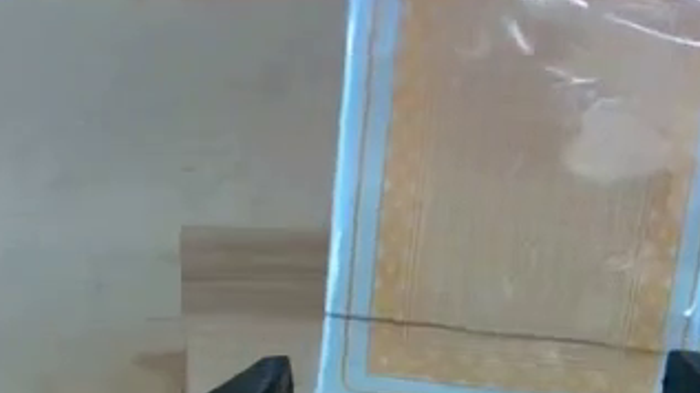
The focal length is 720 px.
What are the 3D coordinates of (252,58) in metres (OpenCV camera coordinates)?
(-0.018, -0.026, 0.143)

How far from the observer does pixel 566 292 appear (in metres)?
0.122

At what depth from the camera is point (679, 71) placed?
0.114 meters

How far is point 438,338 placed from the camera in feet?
0.415

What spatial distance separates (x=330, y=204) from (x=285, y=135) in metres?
0.016

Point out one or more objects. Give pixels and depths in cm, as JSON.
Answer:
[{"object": "orange-backed card", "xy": [539, 177], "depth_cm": 12.1}]

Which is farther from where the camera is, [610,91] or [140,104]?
[140,104]

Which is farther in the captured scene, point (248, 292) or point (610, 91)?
point (248, 292)

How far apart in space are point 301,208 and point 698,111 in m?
0.075

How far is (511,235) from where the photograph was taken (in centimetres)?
12.3

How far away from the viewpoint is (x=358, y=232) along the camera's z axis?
12.7 cm

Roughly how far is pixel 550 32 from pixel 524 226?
3.2 centimetres

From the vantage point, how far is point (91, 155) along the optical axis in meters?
0.151

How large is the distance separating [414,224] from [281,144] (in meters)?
0.034

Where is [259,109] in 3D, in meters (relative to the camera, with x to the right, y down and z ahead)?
(-0.017, -0.016, 0.144)

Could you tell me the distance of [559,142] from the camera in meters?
0.120

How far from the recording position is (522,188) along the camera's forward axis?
12.2cm
